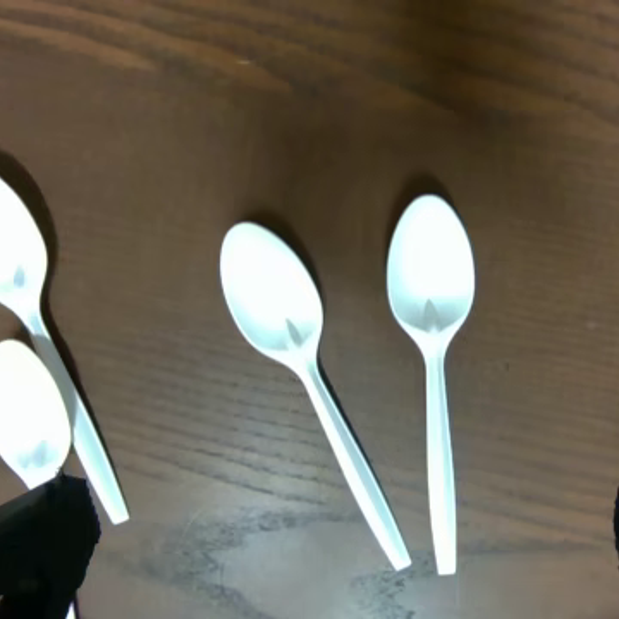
The approach-axis offset between the TCP and the white spoon at <21, 396> is 12.7cm.
In the photo, the white spoon at <21, 396> is found to the left of the gripper.
